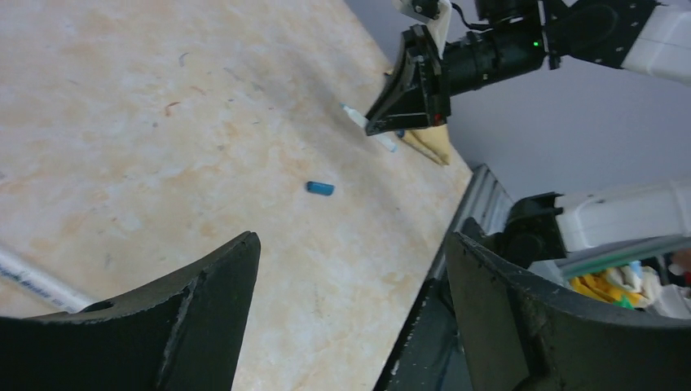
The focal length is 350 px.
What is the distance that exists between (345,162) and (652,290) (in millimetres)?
770

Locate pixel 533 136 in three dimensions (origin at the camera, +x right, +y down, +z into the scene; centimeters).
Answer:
(36.1, -11.7, 69.4)

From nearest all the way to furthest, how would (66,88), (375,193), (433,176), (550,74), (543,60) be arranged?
(66,88), (543,60), (375,193), (433,176), (550,74)

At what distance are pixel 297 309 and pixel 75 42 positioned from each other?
287 millimetres

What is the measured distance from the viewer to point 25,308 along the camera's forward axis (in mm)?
196

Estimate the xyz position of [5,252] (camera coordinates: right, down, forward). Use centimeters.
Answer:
(-19.9, 3.3, 20.1)

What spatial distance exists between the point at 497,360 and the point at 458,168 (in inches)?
23.82

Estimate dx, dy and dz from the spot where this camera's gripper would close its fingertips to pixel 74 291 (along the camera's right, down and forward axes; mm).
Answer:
(-170, 39, 64)

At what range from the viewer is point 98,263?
22.8 centimetres

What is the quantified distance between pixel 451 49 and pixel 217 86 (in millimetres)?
249

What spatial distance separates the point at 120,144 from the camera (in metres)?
0.271

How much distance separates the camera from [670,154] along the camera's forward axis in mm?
607

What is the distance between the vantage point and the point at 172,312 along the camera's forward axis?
7.8 cm

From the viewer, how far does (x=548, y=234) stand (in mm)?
415

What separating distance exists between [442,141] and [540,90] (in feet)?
0.742

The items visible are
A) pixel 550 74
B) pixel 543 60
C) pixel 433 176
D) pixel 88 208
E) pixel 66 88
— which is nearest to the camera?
pixel 88 208

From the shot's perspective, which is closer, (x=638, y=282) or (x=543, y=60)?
(x=543, y=60)

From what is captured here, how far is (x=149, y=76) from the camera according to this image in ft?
1.032

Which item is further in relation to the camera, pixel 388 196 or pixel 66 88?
pixel 388 196

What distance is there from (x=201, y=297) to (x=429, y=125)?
1.217 ft

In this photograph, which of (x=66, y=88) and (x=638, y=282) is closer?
(x=66, y=88)

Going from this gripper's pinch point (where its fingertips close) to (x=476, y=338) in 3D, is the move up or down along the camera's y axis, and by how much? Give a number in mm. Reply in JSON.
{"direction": "down", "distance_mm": 25}

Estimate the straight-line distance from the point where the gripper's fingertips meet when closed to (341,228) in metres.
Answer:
0.243

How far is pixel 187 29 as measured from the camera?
370 millimetres

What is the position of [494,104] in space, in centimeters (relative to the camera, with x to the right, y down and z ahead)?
(28.5, -18.1, 69.8)

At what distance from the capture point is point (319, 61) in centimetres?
51.2

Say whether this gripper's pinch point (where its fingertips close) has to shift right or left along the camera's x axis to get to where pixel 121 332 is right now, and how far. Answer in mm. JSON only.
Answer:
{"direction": "left", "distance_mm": 40}
